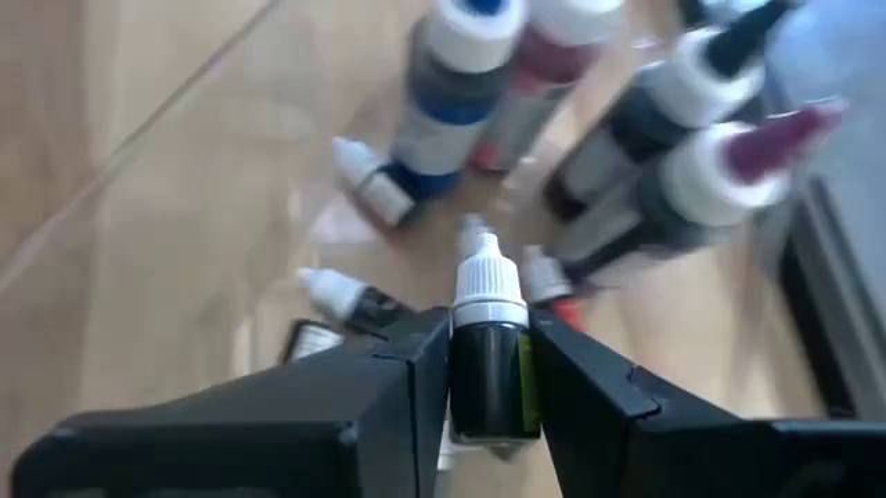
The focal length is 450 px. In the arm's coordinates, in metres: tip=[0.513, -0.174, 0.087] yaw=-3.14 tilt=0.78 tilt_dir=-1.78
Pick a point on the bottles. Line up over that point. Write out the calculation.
Bottles: pixel (609, 139)
Going straight down, the gripper lands at: (494, 327)
Offset right in the image ≈ 0.052 m
Offset up in the image ≈ 0.077 m
Image right, in the arm's axes = (cos(yaw), sin(yaw)) = (cos(-3.14), sin(-3.14)) = (-1.000, -0.002)
Image up, in the arm's axes = (-sin(yaw), cos(yaw)) = (0.002, -1.000)
Move = offset right × image right + offset up × image up = 0.052 × (-1.000, -0.002) + 0.077 × (0.002, -1.000) = (-0.052, -0.077) m
New position = tip + move = (0.513, -0.174) + (-0.052, -0.077) = (0.461, -0.251) m
Distance to move = √((-0.052)² + (-0.077)²) = 0.093 m
Lined up to begin with (within 0.02 m)? 0.093 ≥ 0.02, so no
